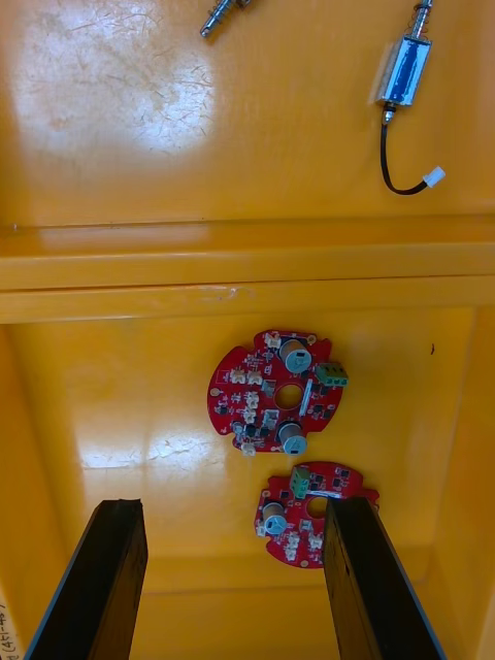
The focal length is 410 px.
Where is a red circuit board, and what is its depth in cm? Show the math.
Pixel: (227, 406)
Edges: (208, 393), (342, 388)
Size in the image = sqrt((342 - 208)^2 + (393 - 388)^2) = 134 px
Real size: about 9.0 cm
Distance = focal length * real size / size in the image = 410 * 9.0 / 134 = 27.5 cm
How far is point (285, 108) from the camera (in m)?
0.22
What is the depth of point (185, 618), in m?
0.33
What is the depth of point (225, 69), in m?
0.21
